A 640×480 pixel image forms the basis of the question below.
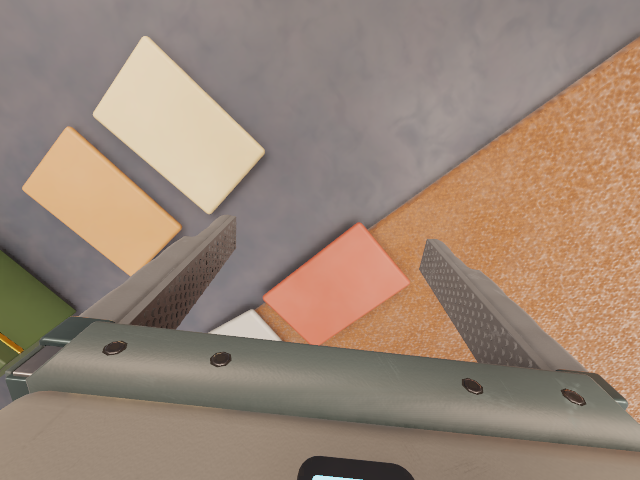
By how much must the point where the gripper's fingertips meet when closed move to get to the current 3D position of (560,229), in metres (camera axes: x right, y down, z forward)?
(0.239, -0.013, 0.101)

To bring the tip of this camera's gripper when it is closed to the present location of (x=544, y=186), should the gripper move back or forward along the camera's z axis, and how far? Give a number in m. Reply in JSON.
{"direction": "forward", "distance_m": 0.086}

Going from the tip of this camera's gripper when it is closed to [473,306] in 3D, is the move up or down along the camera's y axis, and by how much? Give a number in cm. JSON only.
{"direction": "down", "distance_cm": 2.8}

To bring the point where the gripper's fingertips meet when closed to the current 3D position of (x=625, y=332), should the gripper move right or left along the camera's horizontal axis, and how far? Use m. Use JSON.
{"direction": "right", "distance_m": 0.349}

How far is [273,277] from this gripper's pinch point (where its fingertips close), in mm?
159

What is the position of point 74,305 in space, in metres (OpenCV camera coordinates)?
(-0.300, 0.080, 0.368)

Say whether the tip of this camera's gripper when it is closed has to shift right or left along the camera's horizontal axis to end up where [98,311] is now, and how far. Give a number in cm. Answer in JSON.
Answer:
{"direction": "left", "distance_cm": 7.7}

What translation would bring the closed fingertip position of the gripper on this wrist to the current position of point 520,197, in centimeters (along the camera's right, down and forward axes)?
(19.1, -4.4, 9.0)

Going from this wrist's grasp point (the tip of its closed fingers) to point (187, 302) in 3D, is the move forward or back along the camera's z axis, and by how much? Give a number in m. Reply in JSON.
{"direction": "back", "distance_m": 0.074}

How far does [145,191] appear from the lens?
0.316m

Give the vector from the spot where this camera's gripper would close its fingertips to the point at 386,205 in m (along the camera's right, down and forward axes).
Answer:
(0.063, -0.038, 0.108)

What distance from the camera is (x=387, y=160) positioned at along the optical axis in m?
0.300

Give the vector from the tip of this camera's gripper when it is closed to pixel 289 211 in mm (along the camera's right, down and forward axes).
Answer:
(-39, -33, 112)

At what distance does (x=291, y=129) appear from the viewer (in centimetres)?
29.1

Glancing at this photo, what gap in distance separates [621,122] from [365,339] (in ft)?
1.070

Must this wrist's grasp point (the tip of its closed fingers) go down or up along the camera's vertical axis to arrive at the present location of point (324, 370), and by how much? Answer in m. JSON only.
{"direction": "down", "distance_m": 0.028}

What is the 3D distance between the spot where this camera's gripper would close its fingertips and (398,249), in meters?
0.136

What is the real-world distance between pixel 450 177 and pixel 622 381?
35.7 centimetres

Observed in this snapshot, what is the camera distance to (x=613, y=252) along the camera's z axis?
1.039 feet

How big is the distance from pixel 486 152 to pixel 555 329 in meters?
0.231
